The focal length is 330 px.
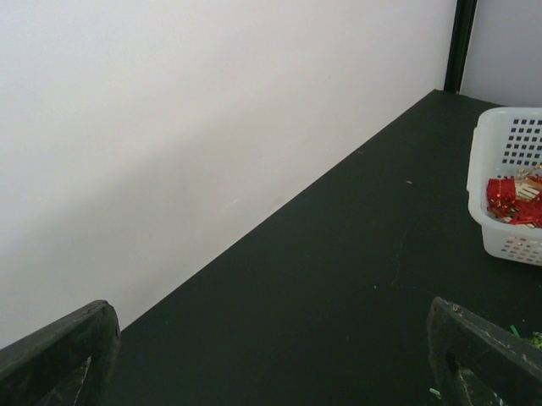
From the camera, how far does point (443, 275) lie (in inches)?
18.36

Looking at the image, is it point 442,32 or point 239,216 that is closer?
point 239,216

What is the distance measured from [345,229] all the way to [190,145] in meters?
0.285

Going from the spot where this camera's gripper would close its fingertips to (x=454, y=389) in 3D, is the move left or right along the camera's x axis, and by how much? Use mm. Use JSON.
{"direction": "right", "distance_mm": 44}

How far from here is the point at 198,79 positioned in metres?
0.411

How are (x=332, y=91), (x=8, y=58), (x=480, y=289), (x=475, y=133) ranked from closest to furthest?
(x=8, y=58) → (x=480, y=289) → (x=475, y=133) → (x=332, y=91)

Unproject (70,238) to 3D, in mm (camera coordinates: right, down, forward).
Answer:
(-245, 40, 400)

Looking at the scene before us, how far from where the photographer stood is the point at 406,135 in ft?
2.280

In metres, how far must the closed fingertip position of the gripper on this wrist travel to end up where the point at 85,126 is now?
0.349

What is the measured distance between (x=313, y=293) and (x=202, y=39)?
0.371 meters

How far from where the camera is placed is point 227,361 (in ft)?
1.466

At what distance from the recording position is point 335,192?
622mm

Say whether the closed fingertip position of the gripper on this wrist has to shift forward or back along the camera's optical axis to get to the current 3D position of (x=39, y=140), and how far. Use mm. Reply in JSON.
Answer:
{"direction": "forward", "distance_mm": 237}

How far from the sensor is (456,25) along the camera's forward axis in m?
0.723

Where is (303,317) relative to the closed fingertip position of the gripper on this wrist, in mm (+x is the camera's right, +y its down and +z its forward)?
(43, 126, 371)

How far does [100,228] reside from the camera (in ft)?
1.373

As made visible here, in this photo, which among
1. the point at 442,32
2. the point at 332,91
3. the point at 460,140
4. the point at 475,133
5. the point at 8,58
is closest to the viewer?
the point at 8,58

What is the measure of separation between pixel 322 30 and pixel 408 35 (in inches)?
9.63

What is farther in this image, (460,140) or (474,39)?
(474,39)

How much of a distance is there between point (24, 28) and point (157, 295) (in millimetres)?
388

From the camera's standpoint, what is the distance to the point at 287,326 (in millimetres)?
464

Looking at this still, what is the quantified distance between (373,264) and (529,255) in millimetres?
197

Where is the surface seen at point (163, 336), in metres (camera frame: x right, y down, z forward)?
(-0.162, 0.196, 0.492)

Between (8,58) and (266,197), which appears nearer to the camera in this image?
(8,58)

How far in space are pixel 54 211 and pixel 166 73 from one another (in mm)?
204

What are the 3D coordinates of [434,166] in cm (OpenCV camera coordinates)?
(30.3, -7.2, 61.6)

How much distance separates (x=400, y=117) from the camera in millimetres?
741
